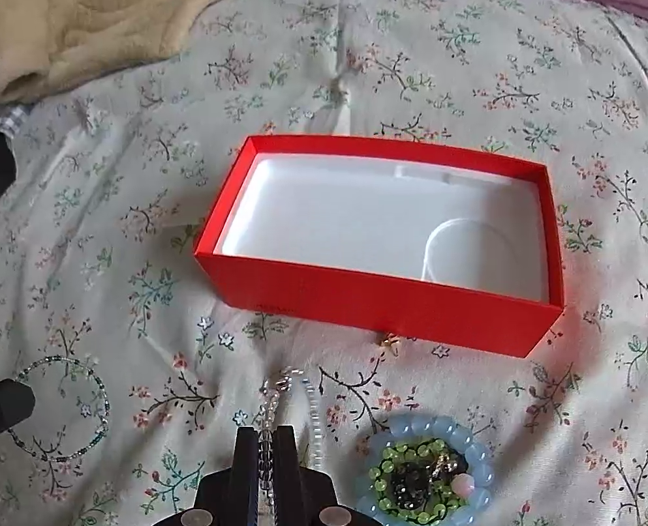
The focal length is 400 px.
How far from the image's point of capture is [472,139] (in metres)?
0.285

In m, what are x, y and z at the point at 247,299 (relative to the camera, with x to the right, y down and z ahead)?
(-0.044, 0.021, 0.227)

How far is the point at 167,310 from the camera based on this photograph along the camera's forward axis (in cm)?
24.3

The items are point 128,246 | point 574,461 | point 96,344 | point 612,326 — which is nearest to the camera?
point 574,461

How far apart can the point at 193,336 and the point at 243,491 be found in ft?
0.533

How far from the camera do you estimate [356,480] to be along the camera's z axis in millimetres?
177

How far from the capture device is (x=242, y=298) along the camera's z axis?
0.226 metres

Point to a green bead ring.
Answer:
(389,465)

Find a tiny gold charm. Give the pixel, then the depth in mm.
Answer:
(389, 342), 213 mm

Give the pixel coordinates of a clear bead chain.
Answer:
[280, 386]

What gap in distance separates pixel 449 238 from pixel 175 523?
187 mm

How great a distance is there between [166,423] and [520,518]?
0.202 metres

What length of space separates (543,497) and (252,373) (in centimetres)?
17.3

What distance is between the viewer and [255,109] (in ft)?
1.129

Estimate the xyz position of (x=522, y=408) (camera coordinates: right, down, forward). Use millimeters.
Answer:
(106, 70, 182)

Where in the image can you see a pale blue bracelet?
(474,465)

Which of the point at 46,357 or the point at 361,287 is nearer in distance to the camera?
the point at 361,287

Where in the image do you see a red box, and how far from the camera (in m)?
[376,295], 0.187 m

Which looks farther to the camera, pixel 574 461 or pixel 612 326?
pixel 612 326

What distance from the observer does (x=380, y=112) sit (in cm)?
31.6

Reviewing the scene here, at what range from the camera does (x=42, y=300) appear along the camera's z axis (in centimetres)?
28.4

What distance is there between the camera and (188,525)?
0.065m
